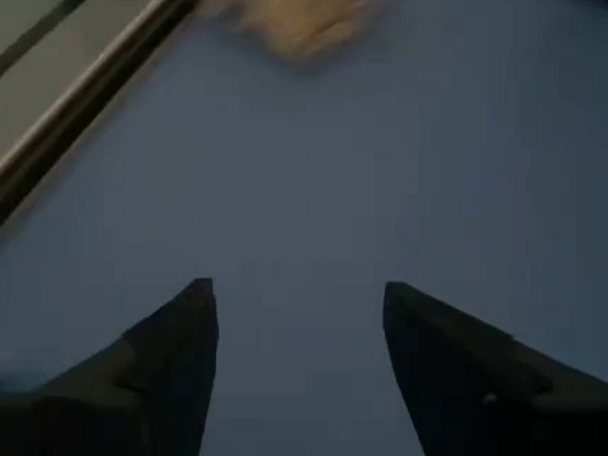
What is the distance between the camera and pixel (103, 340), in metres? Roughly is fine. Looks like 0.28 m.
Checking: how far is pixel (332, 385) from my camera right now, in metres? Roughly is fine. I'd say 0.29 m.
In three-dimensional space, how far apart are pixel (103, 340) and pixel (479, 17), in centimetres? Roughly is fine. Best guess: 46 cm.
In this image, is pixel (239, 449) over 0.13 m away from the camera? yep
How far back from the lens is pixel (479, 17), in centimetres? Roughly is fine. Estimated at 47 cm.
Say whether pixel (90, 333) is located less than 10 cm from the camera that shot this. nope
